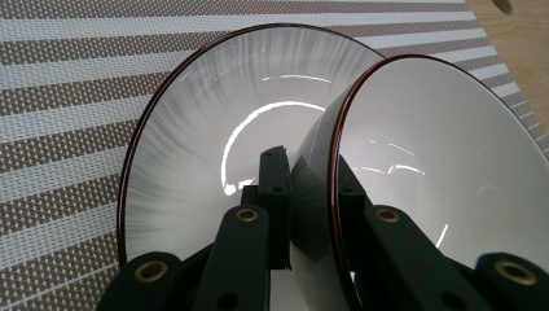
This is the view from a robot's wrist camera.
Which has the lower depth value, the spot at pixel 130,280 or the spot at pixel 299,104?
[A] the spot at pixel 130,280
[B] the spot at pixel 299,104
[A]
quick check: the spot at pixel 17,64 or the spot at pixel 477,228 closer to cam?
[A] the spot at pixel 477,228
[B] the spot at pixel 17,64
[B]
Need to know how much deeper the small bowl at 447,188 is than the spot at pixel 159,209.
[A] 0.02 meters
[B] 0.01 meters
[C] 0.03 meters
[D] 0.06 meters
[D]
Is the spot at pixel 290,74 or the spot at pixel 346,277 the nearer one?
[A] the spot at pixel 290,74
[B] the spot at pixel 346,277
[B]
